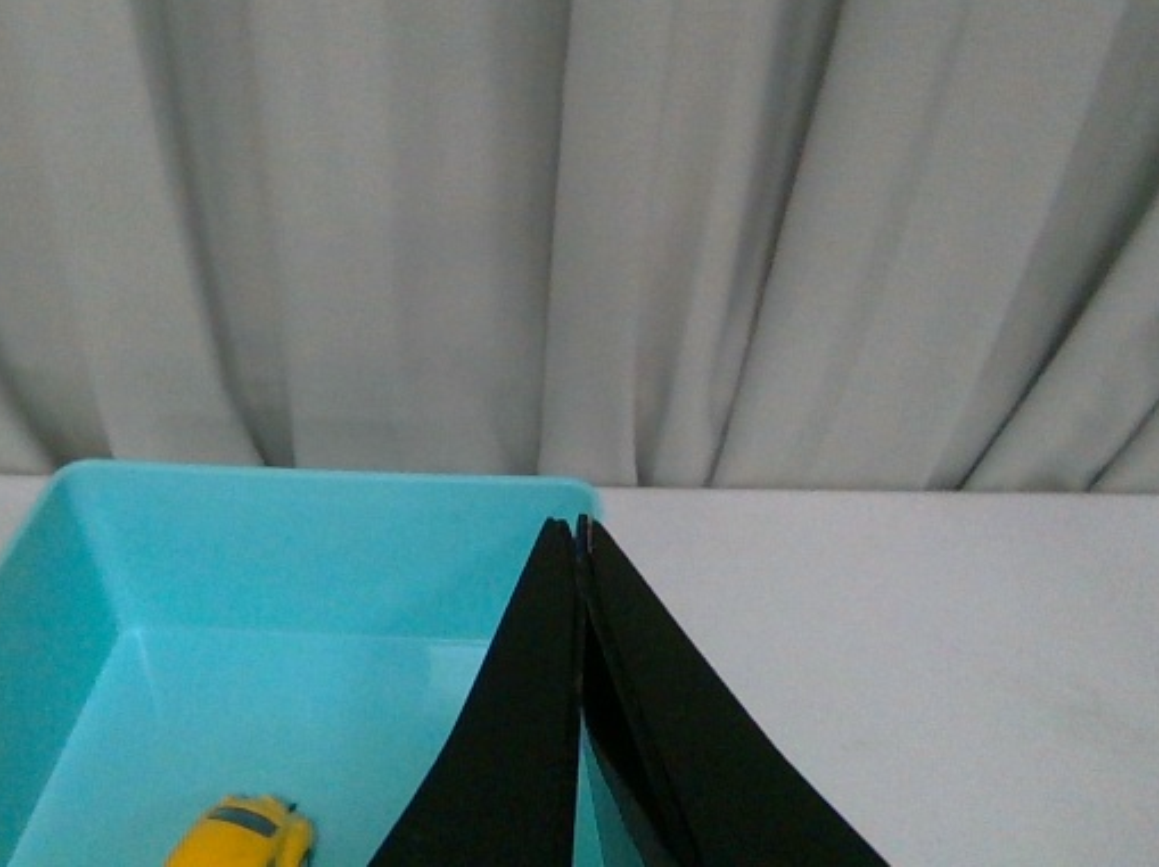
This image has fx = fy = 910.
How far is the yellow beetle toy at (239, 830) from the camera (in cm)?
35.4
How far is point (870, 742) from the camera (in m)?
0.408
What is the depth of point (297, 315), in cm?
46.0
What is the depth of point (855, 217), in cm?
42.5
